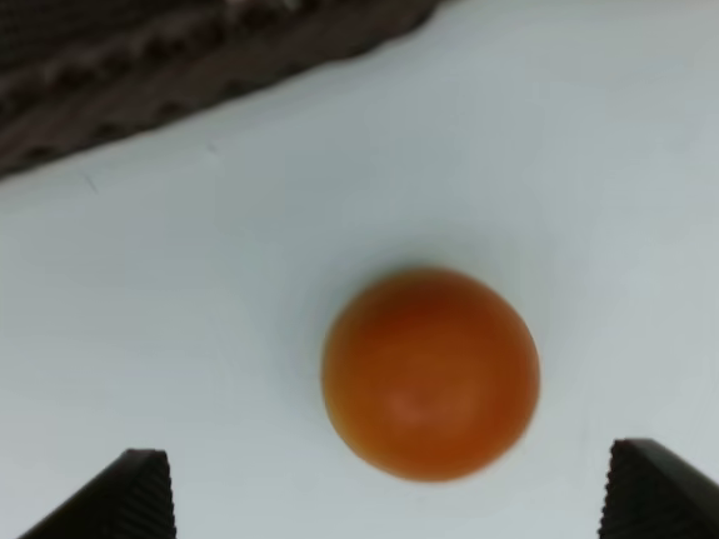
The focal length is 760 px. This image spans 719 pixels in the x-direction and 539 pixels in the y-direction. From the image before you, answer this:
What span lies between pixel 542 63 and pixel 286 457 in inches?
5.95

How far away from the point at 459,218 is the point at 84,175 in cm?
12.0

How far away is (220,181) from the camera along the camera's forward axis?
24.5 cm

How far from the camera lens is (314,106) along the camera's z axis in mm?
245

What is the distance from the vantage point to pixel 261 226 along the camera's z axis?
9.64 inches

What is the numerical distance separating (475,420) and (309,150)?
101 mm

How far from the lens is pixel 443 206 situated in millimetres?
244

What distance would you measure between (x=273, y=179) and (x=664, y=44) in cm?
13.3

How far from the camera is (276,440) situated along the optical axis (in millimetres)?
245

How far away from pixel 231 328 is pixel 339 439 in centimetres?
5.0

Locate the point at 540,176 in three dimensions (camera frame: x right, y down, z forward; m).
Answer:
(0.058, -0.030, 0.245)

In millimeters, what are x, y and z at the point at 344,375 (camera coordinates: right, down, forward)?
(-4, 29, 203)

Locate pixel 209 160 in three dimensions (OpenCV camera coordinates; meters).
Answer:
(-0.048, -0.035, 0.245)

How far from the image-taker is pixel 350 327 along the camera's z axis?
0.696 feet

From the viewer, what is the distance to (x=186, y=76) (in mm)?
182

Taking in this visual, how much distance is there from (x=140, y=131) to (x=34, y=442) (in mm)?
104

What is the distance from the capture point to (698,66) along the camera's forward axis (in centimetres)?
24.5

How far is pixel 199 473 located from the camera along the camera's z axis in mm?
246
